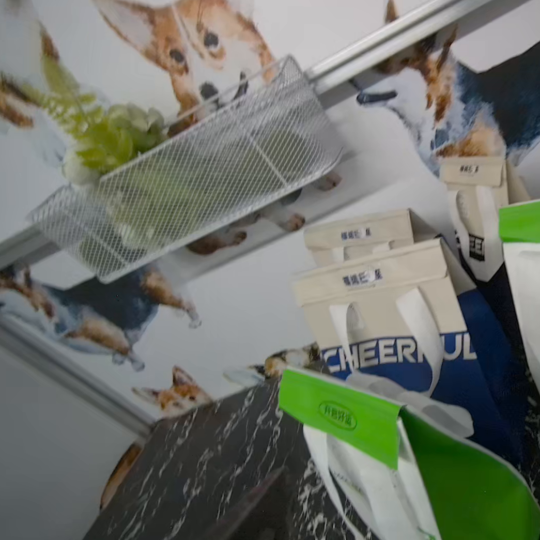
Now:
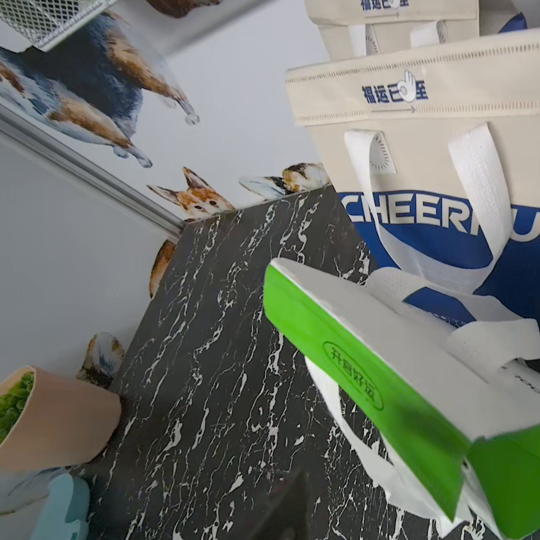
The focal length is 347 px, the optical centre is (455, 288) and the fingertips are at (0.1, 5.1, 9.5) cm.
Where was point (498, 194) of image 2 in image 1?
[430, 326]
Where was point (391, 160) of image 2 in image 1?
[361, 319]
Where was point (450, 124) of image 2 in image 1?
[395, 290]
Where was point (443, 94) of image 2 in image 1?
[391, 275]
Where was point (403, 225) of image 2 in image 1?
[371, 367]
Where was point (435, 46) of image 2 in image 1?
[386, 251]
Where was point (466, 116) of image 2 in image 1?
[404, 284]
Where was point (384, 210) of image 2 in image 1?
[356, 357]
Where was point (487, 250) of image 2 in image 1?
[430, 372]
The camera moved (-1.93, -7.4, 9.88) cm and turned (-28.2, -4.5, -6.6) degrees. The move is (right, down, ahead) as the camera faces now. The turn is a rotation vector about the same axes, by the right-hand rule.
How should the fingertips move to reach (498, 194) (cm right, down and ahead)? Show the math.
Match in image 1: (430, 326)
Lens distortion: small, but non-square pixels can throw off triangulation
Depth by eye ≈ 20.6 cm
Right of the camera ≈ 2.6 cm
Down from the camera ≈ -5.2 cm
From the fingertips = (right, down, depth) − fingertips = (2.6, -5.2, 20.6) − (0.1, 5.1, 9.5) = (2.5, -10.3, 11.1) cm
Between the fingers? no
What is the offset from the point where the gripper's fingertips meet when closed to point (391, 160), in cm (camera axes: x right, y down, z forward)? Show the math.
Match in image 1: (361, 319)
Lens distortion: small, but non-square pixels can throw off triangulation
Depth by eye ≈ 24.6 cm
Right of the camera ≈ -4.5 cm
Down from the camera ≈ -8.4 cm
From the fingertips = (right, down, depth) − fingertips = (-4.5, -8.4, 24.6) − (0.1, 5.1, 9.5) = (-4.6, -13.5, 15.1) cm
Between the fingers? no
